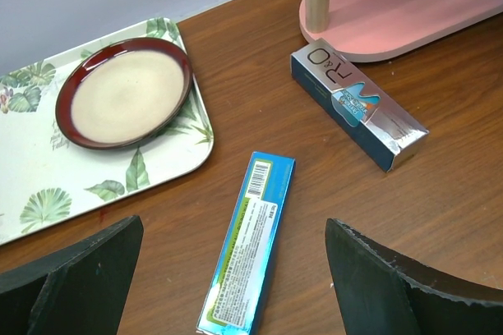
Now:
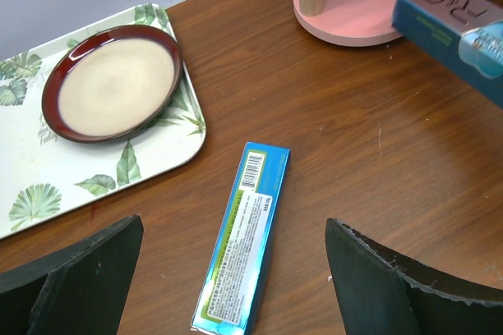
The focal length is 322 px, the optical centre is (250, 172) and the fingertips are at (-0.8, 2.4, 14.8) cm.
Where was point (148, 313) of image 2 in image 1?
[153, 316]
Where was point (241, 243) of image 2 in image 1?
[246, 249]
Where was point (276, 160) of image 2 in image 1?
[281, 169]
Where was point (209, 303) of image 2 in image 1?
[214, 306]
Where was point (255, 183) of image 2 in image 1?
[261, 191]
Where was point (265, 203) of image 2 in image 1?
[270, 210]
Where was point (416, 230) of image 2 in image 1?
[416, 239]
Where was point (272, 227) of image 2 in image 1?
[277, 234]
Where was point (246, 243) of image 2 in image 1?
[252, 249]
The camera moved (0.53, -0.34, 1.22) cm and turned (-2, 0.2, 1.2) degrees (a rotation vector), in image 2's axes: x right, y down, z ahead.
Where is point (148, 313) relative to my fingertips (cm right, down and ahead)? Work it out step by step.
In image 1: (153, 316)
Lens distortion: small
Without the rotation = (153, 316) rotated by (2, -0.2, -1.2) degrees = (156, 305)
Parallax in x = 156 - 148 = 8 px, too small to triangulate
Depth by eye: about 32.6 cm
Right of the camera = (x - centre x) * depth / focal length = (148 - 250) * 32.6 / 322 = -10.3 cm
Down from the camera = (y - centre y) * depth / focal length = (313 - 172) * 32.6 / 322 = 14.3 cm
Offset = (right, down, depth) - fingertips = (-10.3, 14.3, 32.6) - (-0.8, 2.4, 14.8) = (-9.5, 11.9, 17.8) cm
Between the fingers? no
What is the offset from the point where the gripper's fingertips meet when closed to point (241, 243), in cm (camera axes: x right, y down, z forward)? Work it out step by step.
In image 1: (246, 249)
Lens distortion: small
Without the rotation = (246, 249) rotated by (2, -0.2, -1.2) degrees = (246, 237)
Parallax in y = 237 - 243 = -6 px, too small to triangulate
Depth by eye: about 29.8 cm
Right of the camera = (x - centre x) * depth / focal length = (241 - 250) * 29.8 / 322 = -0.8 cm
Down from the camera = (y - centre y) * depth / focal length = (243 - 172) * 29.8 / 322 = 6.6 cm
Offset = (right, down, depth) - fingertips = (-0.8, 6.6, 29.8) - (-0.8, 2.4, 14.8) = (0.0, 4.2, 15.0) cm
Between the fingers? no
